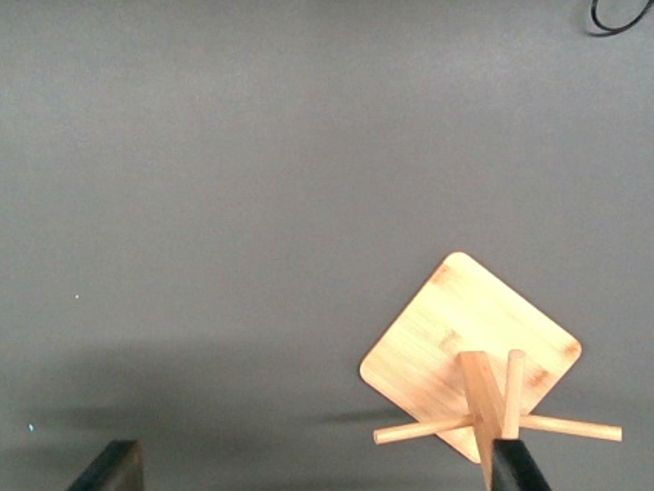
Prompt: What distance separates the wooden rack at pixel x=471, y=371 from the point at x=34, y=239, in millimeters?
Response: 463 millimeters.

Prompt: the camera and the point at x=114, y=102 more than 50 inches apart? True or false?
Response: False.

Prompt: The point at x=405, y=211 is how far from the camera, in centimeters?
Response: 58.2 centimeters.

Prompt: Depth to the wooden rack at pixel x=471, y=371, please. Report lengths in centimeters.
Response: 53.1 centimeters.

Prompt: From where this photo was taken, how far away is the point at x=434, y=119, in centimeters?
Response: 56.7 centimeters.

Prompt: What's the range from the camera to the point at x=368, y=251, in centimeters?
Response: 59.1 centimeters.

